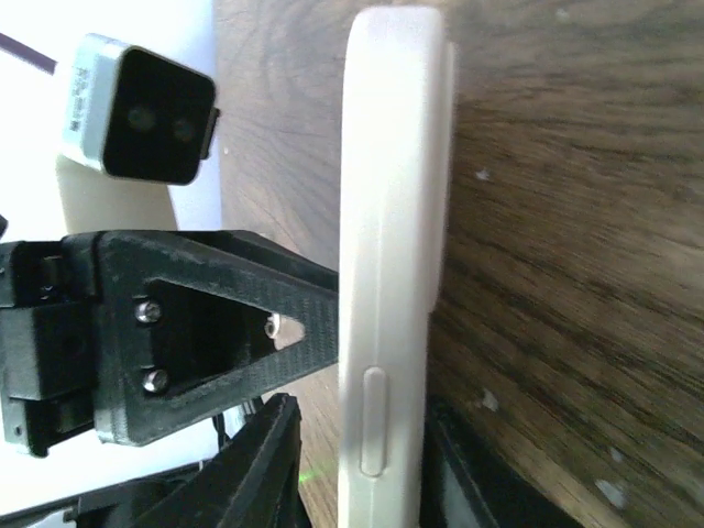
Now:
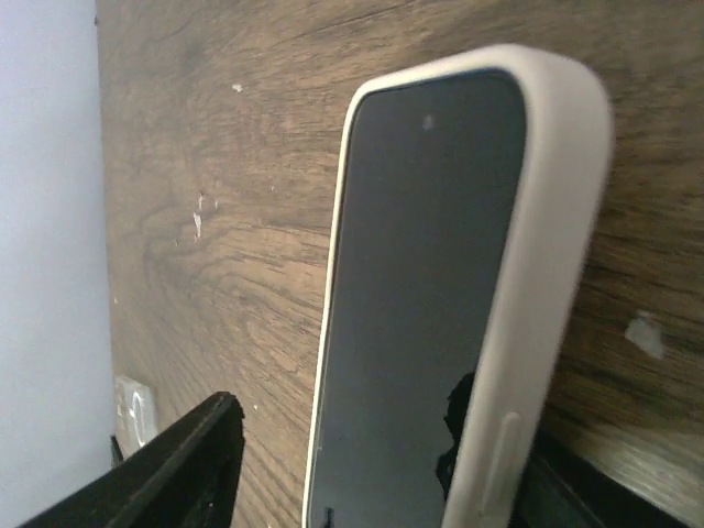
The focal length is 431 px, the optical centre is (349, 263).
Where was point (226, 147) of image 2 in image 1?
out of view
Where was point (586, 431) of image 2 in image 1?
moved
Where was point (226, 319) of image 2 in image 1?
hidden
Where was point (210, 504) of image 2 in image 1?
on the gripper
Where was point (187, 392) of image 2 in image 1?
[322, 216]
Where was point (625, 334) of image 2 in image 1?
moved
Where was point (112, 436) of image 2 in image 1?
hidden
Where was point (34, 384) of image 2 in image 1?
hidden
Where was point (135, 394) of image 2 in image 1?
hidden
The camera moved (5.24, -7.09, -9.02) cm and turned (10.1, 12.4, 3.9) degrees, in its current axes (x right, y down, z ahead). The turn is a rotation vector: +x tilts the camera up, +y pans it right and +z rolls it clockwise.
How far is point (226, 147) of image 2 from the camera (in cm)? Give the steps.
Same point in image 1: out of view, so can't triangulate
Depth by eye: about 20.8 cm
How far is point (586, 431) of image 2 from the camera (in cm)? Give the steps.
Same point in image 1: it moved, so can't triangulate
Depth by eye: about 8.0 cm
